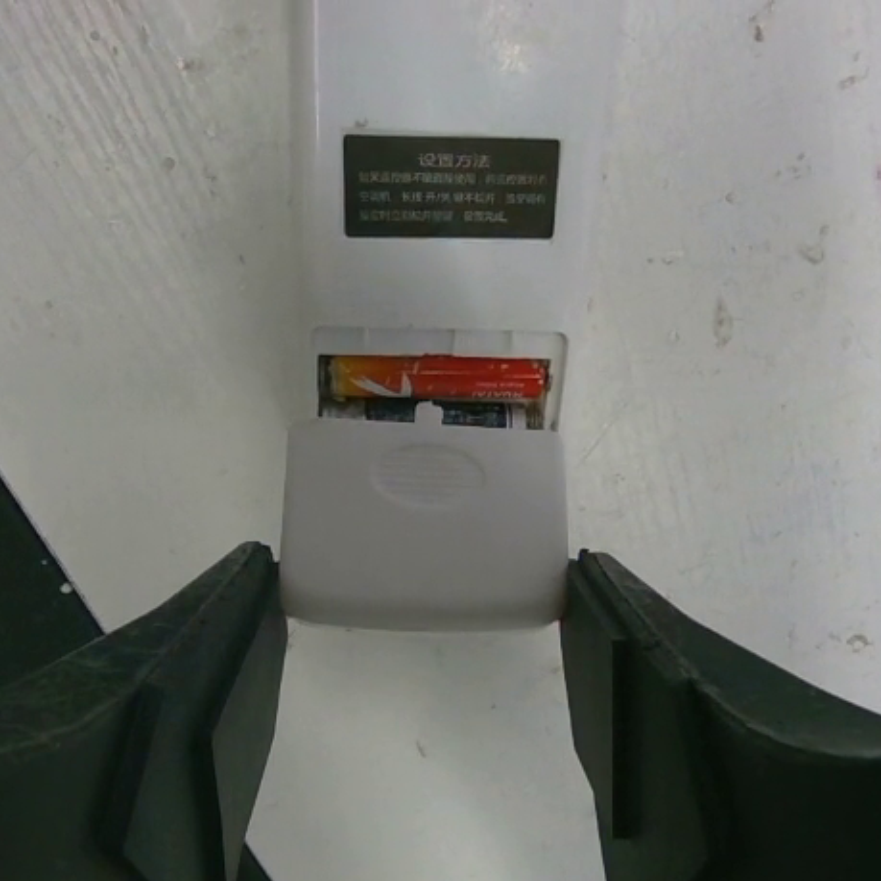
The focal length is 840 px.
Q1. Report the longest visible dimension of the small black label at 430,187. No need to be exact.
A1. Around 4 centimeters long.

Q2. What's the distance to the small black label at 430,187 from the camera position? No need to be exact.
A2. 14 centimeters or so.

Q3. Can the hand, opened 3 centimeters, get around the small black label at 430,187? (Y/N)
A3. Y

